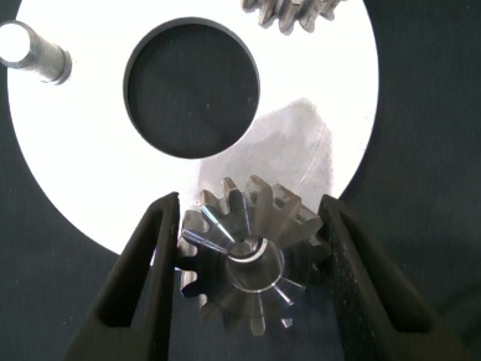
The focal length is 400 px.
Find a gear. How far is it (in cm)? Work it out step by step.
Location: (252, 246)
Edges: (216, 311), (281, 186)
Size in pixels = √((281 - 216)² + (311 - 186)²) = 141 px
True size ≈ 4.0 cm
Distance from the camera = focal length · true size / size in pixels = 400 · 4.0 / 141 = 11.3 cm
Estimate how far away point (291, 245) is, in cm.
10.8
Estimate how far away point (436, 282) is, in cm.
16.6
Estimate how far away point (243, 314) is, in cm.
11.1
